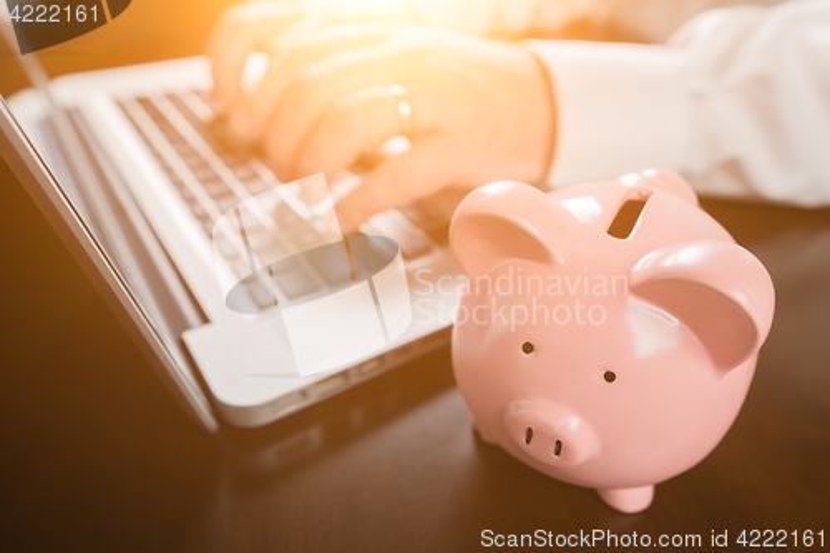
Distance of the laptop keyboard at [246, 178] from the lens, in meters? 0.334 meters or so.
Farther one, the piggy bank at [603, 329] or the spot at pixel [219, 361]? The spot at pixel [219, 361] sits farther back.
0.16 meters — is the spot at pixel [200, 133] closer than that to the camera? nope
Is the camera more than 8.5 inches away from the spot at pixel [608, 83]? yep
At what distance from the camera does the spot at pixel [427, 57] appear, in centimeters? The depth is 30.1 centimeters.
